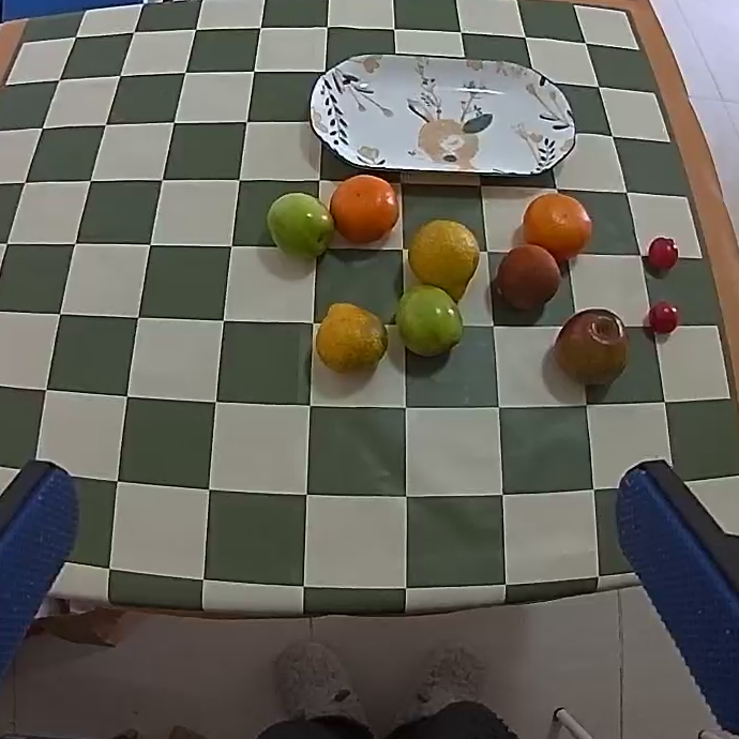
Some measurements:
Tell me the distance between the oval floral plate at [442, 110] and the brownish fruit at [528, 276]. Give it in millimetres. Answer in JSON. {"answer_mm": 222}
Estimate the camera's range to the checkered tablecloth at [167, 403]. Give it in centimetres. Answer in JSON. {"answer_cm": 53.5}
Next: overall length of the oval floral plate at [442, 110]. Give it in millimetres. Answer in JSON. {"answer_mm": 278}
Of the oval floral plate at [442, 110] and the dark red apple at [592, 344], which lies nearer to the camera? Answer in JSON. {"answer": "dark red apple"}
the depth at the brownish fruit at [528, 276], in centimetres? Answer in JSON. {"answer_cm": 54.1}
